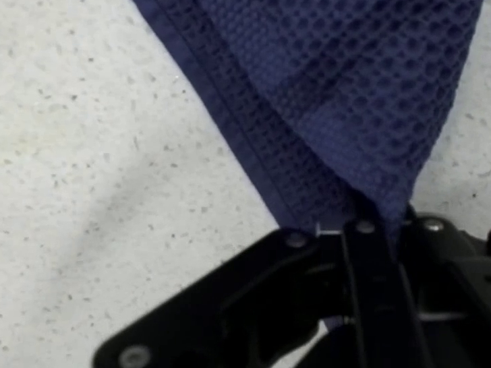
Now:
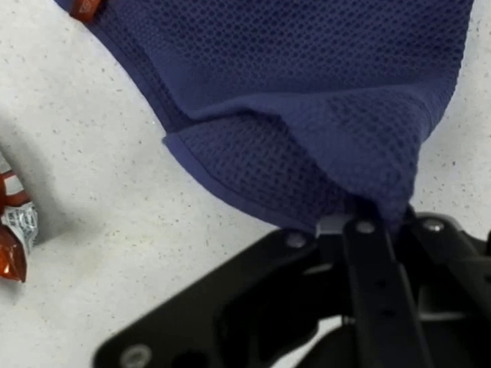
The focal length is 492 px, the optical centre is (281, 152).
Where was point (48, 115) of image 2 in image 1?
out of view
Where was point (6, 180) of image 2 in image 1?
out of view
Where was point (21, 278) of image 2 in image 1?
out of view
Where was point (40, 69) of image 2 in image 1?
out of view
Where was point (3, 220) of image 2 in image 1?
out of view
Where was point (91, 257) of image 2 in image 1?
out of view
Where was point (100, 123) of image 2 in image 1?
out of view
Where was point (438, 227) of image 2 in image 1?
on the gripper
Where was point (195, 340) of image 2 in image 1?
on the gripper
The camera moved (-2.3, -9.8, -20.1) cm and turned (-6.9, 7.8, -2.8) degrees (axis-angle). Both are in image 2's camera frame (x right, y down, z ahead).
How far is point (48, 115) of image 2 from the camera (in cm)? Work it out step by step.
Same point in image 1: out of view, so can't triangulate
Depth ≈ 34.1 cm
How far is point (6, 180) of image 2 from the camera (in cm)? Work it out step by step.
Same point in image 1: out of view, so can't triangulate
Depth ≈ 32.5 cm
